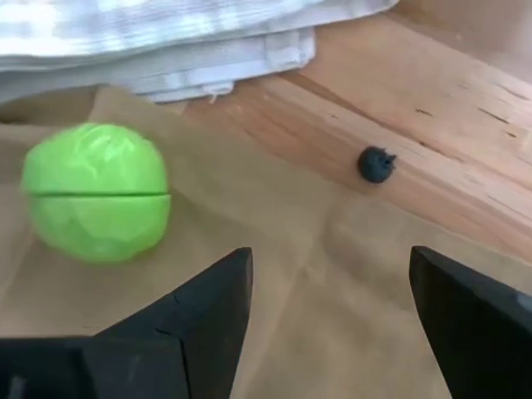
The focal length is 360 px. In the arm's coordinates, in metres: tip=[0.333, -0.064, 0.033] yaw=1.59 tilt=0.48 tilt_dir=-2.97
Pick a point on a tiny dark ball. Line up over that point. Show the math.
Tiny dark ball: pixel (375, 164)
Where the gripper would land: (333, 255)
Gap right in the picture ≈ 0.018 m
Gap up in the picture ≈ 0.037 m
Picture right, in the arm's axes = (cos(yaw), sin(yaw)) = (cos(1.59), sin(1.59)) = (-0.019, 1.000)
Picture up, in the arm's axes = (-sin(yaw), cos(yaw)) = (-1.000, -0.019)
Move = gap right × picture right + gap up × picture up = 0.018 × (-0.019, 1.000) + 0.037 × (-1.000, -0.019) = (-0.037, 0.017) m
Target = tip + move = (0.333, -0.064) + (-0.037, 0.017) = (0.296, -0.047) m
Length of the move = √((-0.037)² + 0.017²) = 0.041 m
Already lined up (within 0.02 m)? 0.041 ≥ 0.02, so no
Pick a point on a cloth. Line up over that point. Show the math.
Cloth: pixel (337, 347)
Where the gripper would land: (333, 255)
Gap right in the picture ≈ 0.002 m
Gap up in the picture ≈ -0.038 m
Picture right, in the arm's axes = (cos(yaw), sin(yaw)) = (cos(1.59), sin(1.59)) = (-0.019, 1.000)
Picture up, in the arm's axes = (-sin(yaw), cos(yaw)) = (-1.000, -0.019)
Move = gap right × picture right + gap up × picture up = 0.002 × (-0.019, 1.000) + (-0.038) × (-1.000, -0.019) = (0.038, 0.003) m
Target = tip + move = (0.333, -0.064) + (0.038, 0.003) = (0.371, -0.061) m
Length of the move = √(0.038² + 0.003²) = 0.038 m
Already lined up (within 0.02 m)? 0.038 ≥ 0.02, so no
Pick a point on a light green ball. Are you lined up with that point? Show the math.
Light green ball: pixel (93, 176)
Where the gripper would land: (333, 255)
Gap right in the picture ≈ -0.080 m
Gap up in the picture ≈ 0.026 m
Picture right, in the arm's axes = (cos(yaw), sin(yaw)) = (cos(1.59), sin(1.59)) = (-0.019, 1.000)
Picture up, in the arm's axes = (-sin(yaw), cos(yaw)) = (-1.000, -0.019)
Move = gap right × picture right + gap up × picture up = -0.080 × (-0.019, 1.000) + 0.026 × (-1.000, -0.019) = (-0.024, -0.080) m
Target = tip + move = (0.333, -0.064) + (-0.024, -0.080) = (0.309, -0.144) m
Length of the move = √((-0.024)² + (-0.080)²) = 0.084 m
Lined up (within 0.02 m)? 0.084 ≥ 0.02, so no
